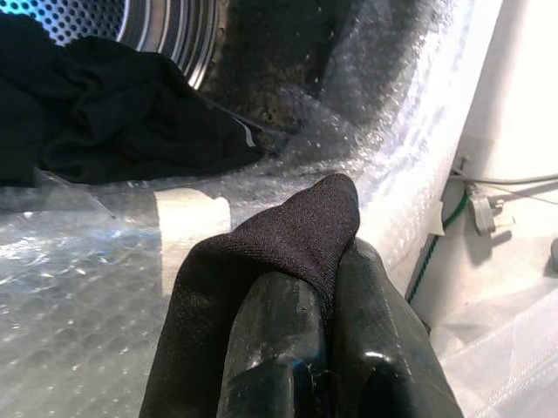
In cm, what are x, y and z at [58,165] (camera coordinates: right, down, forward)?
(-15.7, -3.2, 24.7)

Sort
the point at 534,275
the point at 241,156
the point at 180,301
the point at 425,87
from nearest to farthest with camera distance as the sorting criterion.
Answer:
the point at 180,301 < the point at 425,87 < the point at 241,156 < the point at 534,275

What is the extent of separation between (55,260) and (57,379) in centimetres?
5.1

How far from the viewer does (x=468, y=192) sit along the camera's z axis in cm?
42.1

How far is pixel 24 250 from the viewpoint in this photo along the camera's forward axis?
11.5cm

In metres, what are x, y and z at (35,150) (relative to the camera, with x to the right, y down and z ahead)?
(-0.174, -0.042, 0.247)

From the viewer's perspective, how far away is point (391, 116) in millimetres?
222

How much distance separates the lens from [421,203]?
22.7cm

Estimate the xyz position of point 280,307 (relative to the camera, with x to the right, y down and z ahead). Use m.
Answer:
(0.000, 0.017, 0.062)

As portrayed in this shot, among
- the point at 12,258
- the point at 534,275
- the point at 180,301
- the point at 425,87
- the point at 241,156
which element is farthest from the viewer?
the point at 534,275

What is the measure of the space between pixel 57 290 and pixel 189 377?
0.07m

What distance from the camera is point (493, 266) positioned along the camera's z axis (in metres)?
0.41

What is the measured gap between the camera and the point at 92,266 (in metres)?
0.13

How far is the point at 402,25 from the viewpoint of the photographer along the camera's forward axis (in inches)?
8.87

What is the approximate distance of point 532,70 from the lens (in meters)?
0.36

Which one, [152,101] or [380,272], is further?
[152,101]

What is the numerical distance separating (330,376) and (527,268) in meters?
0.43

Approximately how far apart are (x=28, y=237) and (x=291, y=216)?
0.09 meters

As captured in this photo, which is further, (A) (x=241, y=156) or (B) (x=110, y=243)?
(A) (x=241, y=156)

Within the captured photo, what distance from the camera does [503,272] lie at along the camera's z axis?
0.41 m

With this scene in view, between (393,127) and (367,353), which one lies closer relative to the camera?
(367,353)

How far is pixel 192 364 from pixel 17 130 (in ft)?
0.81
